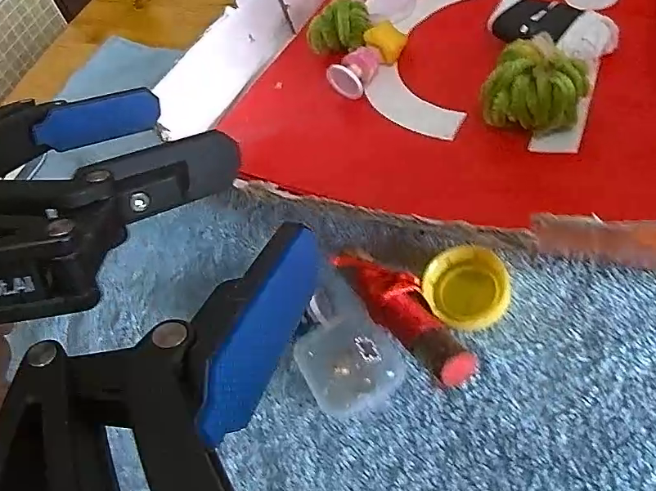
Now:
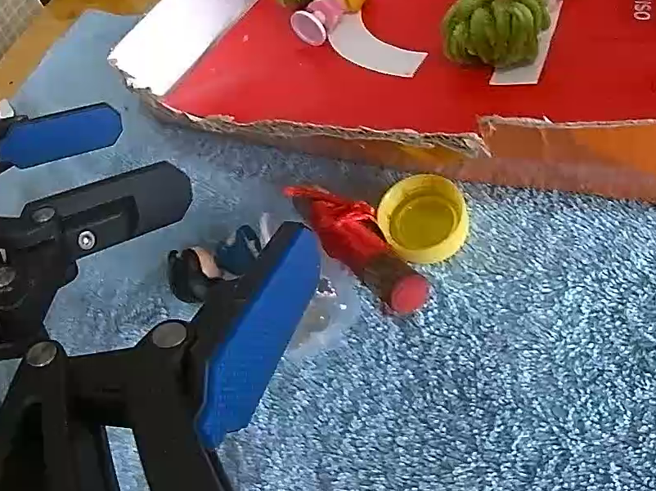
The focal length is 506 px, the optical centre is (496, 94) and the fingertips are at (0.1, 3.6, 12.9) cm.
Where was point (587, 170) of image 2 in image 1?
[628, 251]
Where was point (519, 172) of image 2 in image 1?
[560, 247]
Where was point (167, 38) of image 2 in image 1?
[199, 85]
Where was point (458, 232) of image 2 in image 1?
[500, 302]
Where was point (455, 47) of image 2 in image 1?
[496, 114]
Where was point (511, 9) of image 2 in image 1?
[553, 79]
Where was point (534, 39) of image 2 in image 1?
[574, 107]
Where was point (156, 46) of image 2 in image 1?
[189, 94]
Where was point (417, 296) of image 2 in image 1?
[465, 370]
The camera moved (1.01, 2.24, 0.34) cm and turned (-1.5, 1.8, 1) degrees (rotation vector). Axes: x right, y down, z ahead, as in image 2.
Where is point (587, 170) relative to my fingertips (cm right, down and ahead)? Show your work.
Match in image 1: (628, 251)
Lens distortion: too large to triangulate
Depth ≈ 15.5 cm
Right of the camera = (x - centre x) * depth / focal length = (587 - 496) * 15.5 / 506 = 2.8 cm
Down from the camera = (y - centre y) * depth / focal length = (170 - 94) * 15.5 / 506 = 2.3 cm
From the fingertips = (right, down, depth) - fingertips = (2.8, 2.3, 15.5) - (0.1, 3.6, 12.9) = (2.7, -1.3, 2.6) cm
Would the fingertips close on that exact spot? no
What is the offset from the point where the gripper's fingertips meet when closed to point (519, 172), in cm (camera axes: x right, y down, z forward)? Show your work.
Match in image 1: (560, 247)
Lens distortion: too large to triangulate
Depth ≈ 17.1 cm
Right of the camera = (x - centre x) * depth / focal length = (519 - 496) * 17.1 / 506 = 0.8 cm
Down from the camera = (y - centre y) * depth / focal length = (172 - 94) * 17.1 / 506 = 2.6 cm
From the fingertips = (right, down, depth) - fingertips = (0.8, 2.6, 17.1) - (0.1, 3.6, 12.9) = (0.7, -1.0, 4.2) cm
Would the fingertips close on that exact spot? no
